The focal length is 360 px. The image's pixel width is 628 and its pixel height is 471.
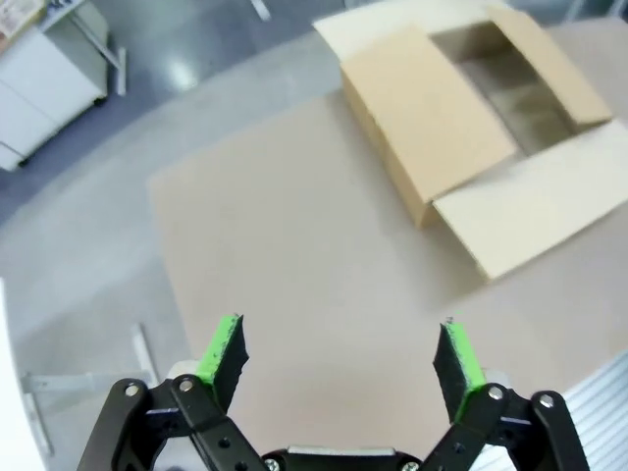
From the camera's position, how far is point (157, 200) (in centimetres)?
57.3

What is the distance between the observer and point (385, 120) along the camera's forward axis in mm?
418

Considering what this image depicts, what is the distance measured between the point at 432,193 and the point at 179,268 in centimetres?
38.8

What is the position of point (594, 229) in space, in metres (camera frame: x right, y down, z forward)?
(0.439, -0.018, 0.436)

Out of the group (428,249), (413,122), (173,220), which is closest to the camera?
(413,122)

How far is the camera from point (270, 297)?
495mm

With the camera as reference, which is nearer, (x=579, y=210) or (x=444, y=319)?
(x=579, y=210)

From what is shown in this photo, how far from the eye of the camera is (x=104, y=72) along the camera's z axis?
6.210ft

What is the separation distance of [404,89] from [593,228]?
36.6 cm

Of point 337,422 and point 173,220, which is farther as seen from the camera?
point 173,220

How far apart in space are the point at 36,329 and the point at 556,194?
2310 millimetres

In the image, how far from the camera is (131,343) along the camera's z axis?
4.760 feet

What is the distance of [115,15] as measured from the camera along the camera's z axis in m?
2.224

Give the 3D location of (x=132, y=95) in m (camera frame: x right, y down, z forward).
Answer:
(-1.106, -0.885, 1.853)

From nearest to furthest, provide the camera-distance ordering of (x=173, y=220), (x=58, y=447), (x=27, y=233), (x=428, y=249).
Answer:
(x=428, y=249)
(x=173, y=220)
(x=58, y=447)
(x=27, y=233)

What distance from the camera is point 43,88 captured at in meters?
1.484

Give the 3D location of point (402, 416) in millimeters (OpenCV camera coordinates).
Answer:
(117, 233, 424)

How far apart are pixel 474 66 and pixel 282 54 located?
1.458 meters

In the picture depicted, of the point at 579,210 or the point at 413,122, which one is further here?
the point at 413,122

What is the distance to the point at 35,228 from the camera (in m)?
1.725

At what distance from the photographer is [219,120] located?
168.4 cm

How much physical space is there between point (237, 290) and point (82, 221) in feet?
5.425

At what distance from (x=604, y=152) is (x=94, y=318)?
1953 mm
